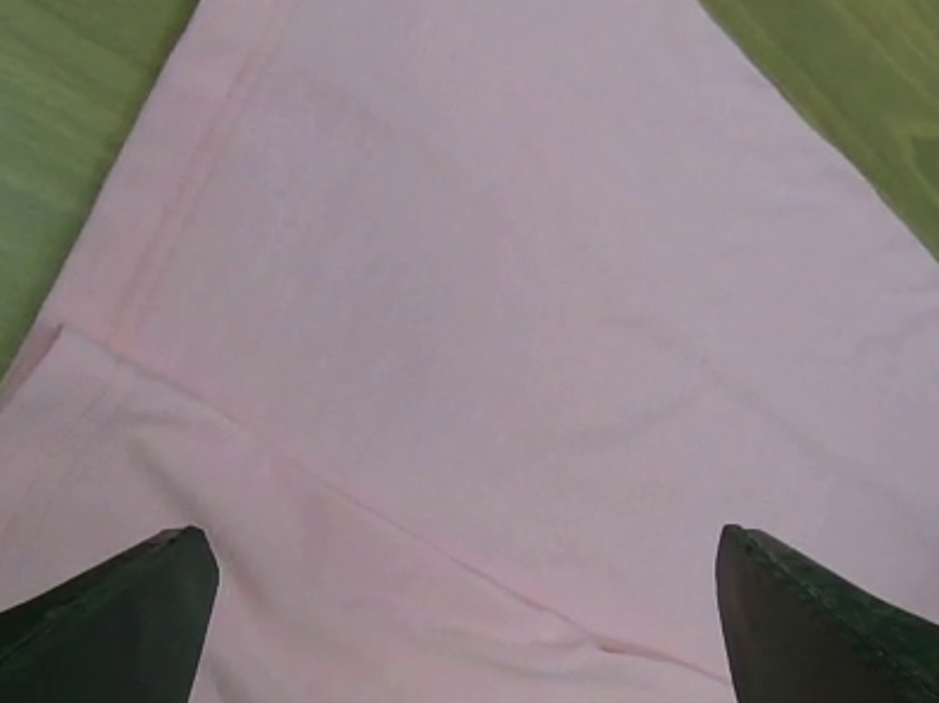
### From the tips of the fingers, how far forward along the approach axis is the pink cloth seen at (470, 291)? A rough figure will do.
15 centimeters.

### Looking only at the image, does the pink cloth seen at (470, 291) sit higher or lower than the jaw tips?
Higher.

